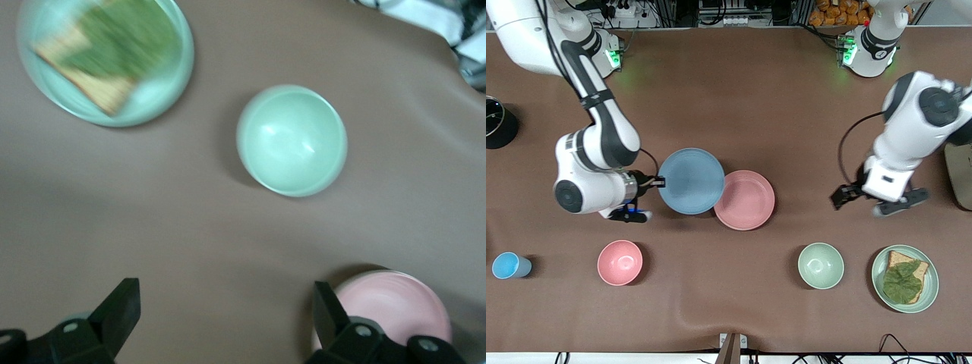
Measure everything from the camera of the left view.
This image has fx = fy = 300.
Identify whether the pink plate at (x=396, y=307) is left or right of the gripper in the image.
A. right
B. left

A

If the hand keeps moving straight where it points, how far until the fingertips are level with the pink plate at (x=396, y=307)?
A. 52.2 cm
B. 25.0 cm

B

